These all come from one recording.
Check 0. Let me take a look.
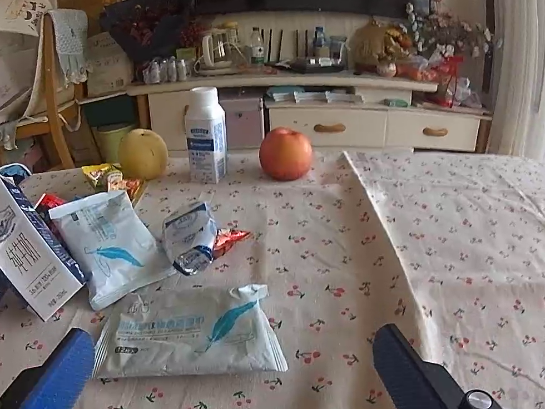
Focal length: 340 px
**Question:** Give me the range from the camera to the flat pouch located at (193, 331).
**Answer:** approximately 25 cm

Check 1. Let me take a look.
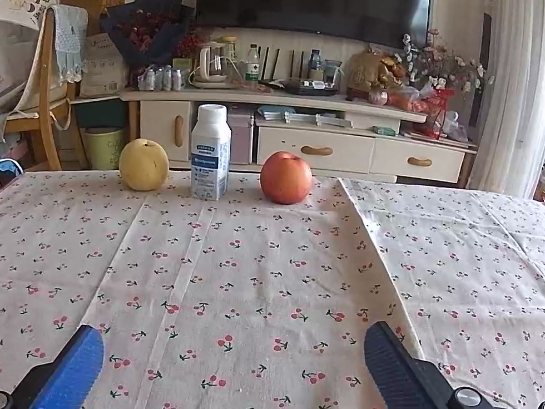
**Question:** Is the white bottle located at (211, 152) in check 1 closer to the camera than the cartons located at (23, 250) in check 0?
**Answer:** nope

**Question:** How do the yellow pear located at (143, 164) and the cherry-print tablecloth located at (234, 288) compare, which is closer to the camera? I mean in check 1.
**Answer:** the cherry-print tablecloth

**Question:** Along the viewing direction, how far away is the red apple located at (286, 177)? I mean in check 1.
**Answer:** approximately 48 cm

